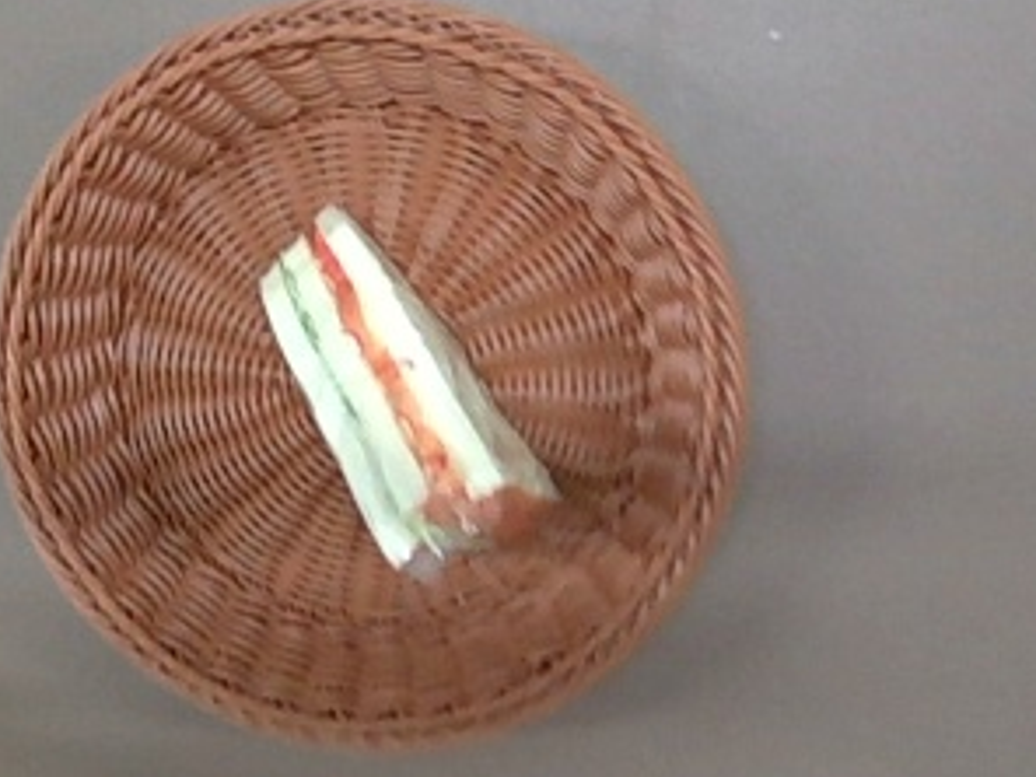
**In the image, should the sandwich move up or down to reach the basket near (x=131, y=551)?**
Down.

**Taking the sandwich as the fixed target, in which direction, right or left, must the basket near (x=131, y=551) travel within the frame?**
Right.

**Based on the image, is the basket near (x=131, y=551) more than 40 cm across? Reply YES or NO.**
NO.

